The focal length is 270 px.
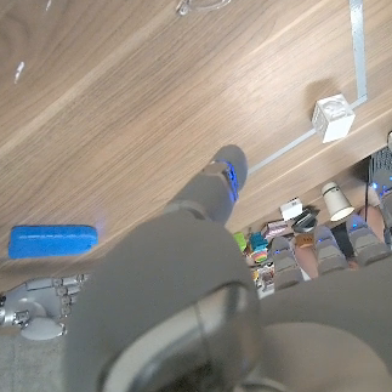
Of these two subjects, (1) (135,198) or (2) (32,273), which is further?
(2) (32,273)

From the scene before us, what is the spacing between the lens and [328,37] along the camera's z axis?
0.365m

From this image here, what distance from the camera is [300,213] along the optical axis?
0.942 m

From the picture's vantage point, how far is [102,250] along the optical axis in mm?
743

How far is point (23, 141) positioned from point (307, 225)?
0.947 metres

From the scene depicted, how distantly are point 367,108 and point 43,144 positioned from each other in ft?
1.925

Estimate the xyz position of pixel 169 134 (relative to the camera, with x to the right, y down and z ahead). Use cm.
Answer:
(-3.7, -9.2, 46.1)

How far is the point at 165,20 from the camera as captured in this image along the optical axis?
31.9cm

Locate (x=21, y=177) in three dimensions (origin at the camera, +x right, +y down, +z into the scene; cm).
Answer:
(-24.6, -2.4, 47.5)

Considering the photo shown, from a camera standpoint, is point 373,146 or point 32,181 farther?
point 373,146

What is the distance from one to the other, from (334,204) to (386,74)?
1.548ft

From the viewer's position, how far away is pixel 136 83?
0.376 meters

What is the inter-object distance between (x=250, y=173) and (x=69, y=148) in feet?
1.132

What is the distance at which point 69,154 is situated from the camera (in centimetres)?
45.7

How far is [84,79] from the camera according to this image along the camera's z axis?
0.362 metres

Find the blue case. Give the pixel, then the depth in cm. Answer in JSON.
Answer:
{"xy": [54, 238], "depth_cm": 59.8}

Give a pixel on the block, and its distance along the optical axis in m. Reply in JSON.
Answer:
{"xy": [333, 115], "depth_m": 0.445}

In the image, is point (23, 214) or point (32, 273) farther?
point (32, 273)

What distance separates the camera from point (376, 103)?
1.681 feet
